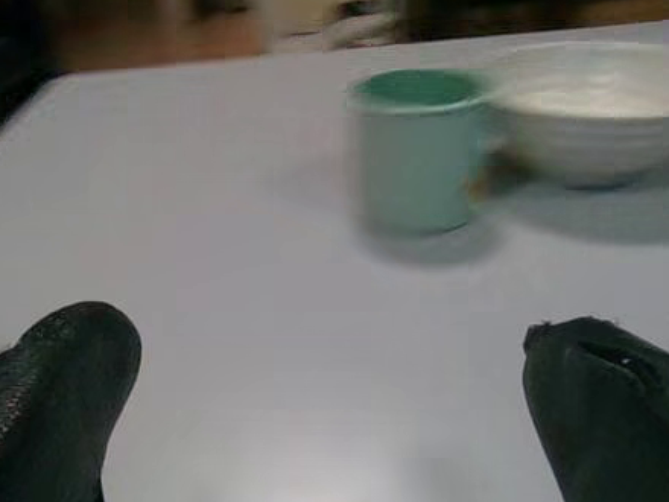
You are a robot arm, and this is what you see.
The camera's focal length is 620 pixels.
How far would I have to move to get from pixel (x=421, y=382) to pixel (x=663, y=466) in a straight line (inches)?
Around 8.2 inches, point to point.
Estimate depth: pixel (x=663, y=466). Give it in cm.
Estimated at 7.1 centimetres.
